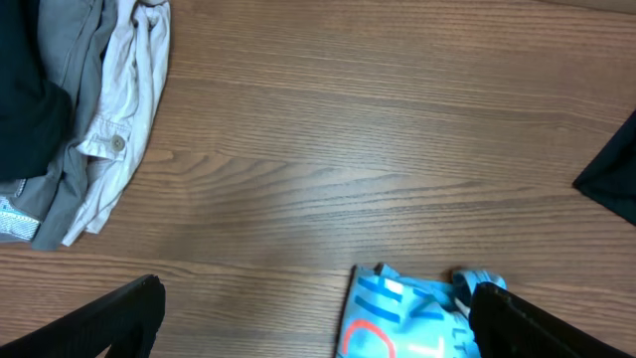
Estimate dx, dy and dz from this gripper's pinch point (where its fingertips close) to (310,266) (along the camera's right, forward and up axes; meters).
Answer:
(-0.009, 0.278, -0.066)

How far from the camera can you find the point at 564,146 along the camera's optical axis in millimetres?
420

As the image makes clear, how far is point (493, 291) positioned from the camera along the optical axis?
8.6cm

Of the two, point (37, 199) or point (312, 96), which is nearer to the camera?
point (37, 199)

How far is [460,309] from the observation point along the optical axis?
34.5 cm

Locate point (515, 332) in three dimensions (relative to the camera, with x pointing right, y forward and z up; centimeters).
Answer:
(4.6, 7.6, -3.6)

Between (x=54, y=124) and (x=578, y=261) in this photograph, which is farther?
(x=578, y=261)

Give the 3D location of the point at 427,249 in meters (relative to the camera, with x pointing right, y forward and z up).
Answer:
(0.131, 0.389, -0.084)

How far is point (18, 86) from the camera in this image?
9.94 inches

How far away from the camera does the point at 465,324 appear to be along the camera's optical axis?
1.064ft

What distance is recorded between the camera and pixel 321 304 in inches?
14.56

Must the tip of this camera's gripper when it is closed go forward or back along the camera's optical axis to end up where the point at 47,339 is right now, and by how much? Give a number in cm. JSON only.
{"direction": "back", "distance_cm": 3.7}

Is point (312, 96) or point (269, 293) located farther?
point (312, 96)

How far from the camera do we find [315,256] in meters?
0.375

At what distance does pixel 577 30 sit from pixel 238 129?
0.477 meters

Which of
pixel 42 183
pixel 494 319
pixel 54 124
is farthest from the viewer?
pixel 42 183

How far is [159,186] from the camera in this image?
1.201 ft

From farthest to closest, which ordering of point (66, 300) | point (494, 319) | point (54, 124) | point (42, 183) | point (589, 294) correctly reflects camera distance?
1. point (589, 294)
2. point (66, 300)
3. point (42, 183)
4. point (54, 124)
5. point (494, 319)

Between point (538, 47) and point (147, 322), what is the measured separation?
0.532 m

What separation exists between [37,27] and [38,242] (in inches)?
7.75

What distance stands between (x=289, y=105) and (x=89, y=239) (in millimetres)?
269

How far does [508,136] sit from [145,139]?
0.440 meters

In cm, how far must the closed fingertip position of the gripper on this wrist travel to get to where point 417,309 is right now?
27.2

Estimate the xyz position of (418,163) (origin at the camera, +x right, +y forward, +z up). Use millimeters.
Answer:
(123, 399, 20)

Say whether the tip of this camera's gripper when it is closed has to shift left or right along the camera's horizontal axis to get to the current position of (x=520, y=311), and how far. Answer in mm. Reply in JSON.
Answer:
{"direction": "right", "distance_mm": 48}

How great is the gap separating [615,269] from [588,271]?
3.7cm

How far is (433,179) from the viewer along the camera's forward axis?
0.398 meters
